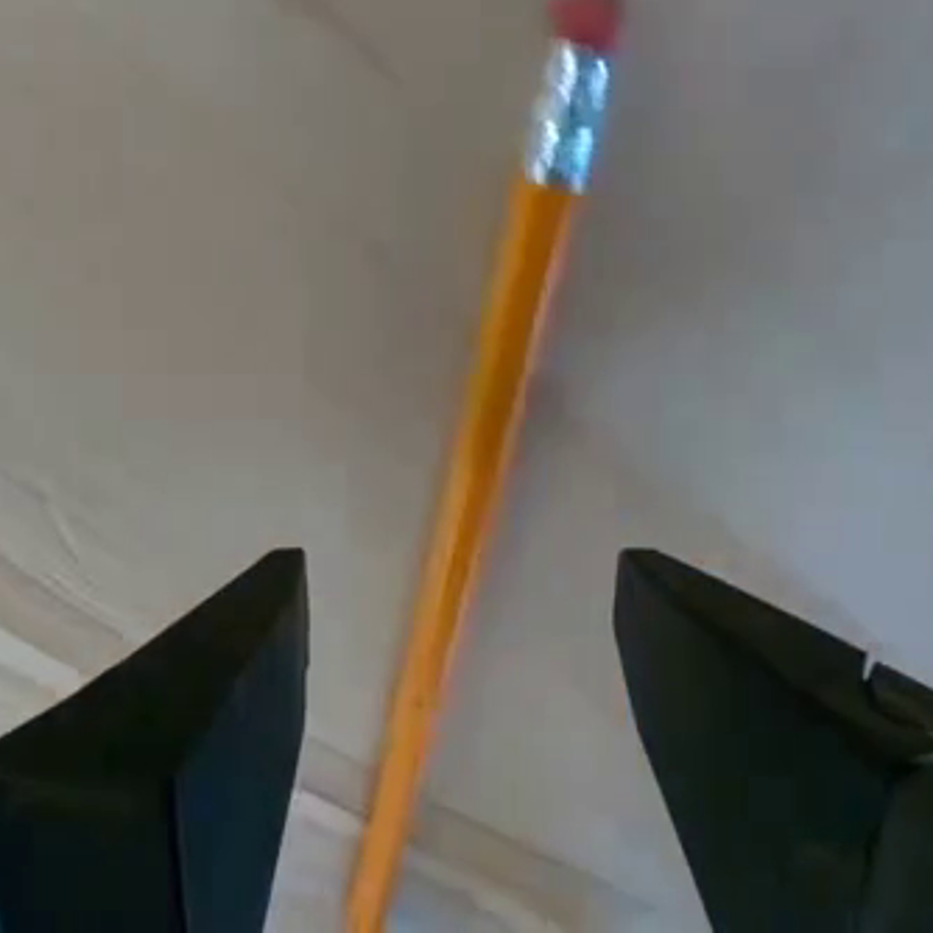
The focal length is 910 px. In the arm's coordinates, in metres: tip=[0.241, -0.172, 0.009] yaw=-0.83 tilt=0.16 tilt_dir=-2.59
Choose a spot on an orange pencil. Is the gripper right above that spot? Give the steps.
Orange pencil: pixel (588, 6)
Going straight down, the gripper lands at: (471, 467)
Offset right in the picture ≈ 0.011 m
Offset up in the picture ≈ 0.063 m
Picture right, in the arm's axes = (cos(yaw), sin(yaw)) = (cos(-0.83), sin(-0.83)) = (0.675, -0.738)
Picture up, in the arm's axes = (-sin(yaw), cos(yaw)) = (0.738, 0.675)
Move = offset right × picture right + offset up × picture up = 0.011 × (0.675, -0.738) + 0.063 × (0.738, 0.675) = (0.054, 0.034) m
Goal = tip + move = (0.241, -0.172) + (0.054, 0.034) = (0.295, -0.138) m
Length of the move = √(0.054² + 0.034²) = 0.064 m
Lined up (within 0.02 m)? 0.064 ≥ 0.02, so no
